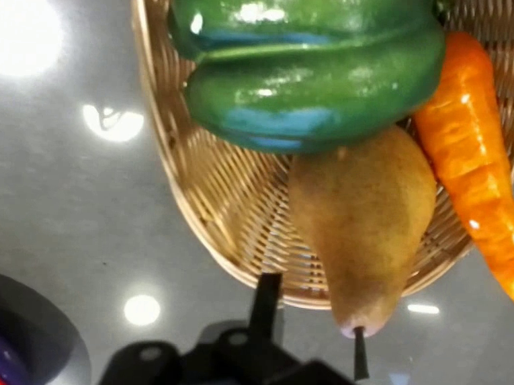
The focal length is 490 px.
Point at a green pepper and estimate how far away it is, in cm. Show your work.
Position in the image: (318, 68)
Edge pixels: (189, 76), (439, 76)
Apparent size = 439 − 189 = 250 px
True size ≈ 8.3 cm
Depth = focal length × true size ÷ apparent size = 490 × 8.3 ÷ 250 = 16.3 cm
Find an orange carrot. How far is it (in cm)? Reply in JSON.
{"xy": [456, 119], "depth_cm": 19.1}
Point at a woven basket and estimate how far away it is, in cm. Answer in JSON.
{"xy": [229, 180], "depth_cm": 22.3}
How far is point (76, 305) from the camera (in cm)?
26.7
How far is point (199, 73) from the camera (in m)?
0.160
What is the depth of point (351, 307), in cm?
19.2
